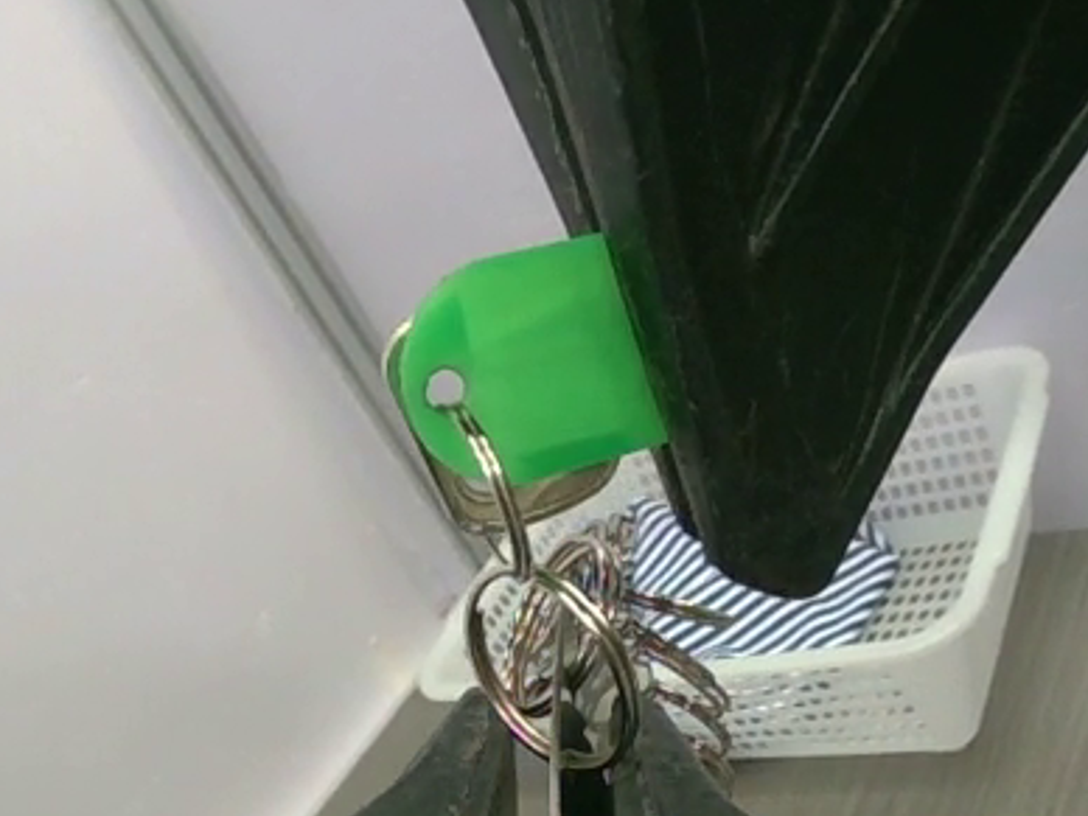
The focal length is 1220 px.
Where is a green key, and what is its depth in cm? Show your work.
Pixel: (514, 329)
Edge pixels: (401, 403), (632, 334)
Size in the image = sqrt((632 - 401)**2 + (403 - 334)**2) = 241 px
Physical size ~ 2.3 cm
Distance from the camera = focal length * physical size / size in the image = 1220 * 2.3 / 241 = 11.6 cm
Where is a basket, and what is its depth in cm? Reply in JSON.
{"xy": [887, 694], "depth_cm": 59.4}
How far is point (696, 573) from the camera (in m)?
0.77
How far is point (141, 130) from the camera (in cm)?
84.1
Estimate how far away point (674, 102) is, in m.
0.10
